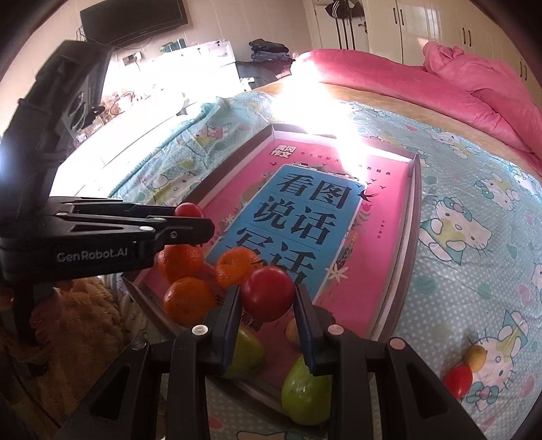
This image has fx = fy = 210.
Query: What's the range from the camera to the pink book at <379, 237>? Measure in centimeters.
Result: approximately 17.1 cm
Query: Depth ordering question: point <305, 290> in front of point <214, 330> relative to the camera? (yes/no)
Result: no
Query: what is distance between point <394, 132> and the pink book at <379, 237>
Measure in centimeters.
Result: approximately 26.6 cm
